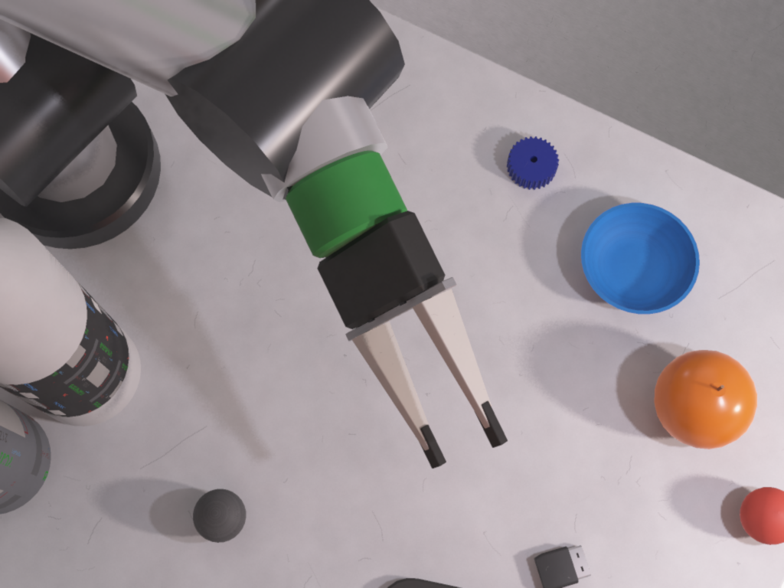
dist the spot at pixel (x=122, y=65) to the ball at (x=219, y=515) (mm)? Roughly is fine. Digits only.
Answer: 330
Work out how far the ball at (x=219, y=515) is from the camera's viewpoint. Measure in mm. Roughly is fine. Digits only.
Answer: 773
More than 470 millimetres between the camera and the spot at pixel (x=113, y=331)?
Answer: Yes.
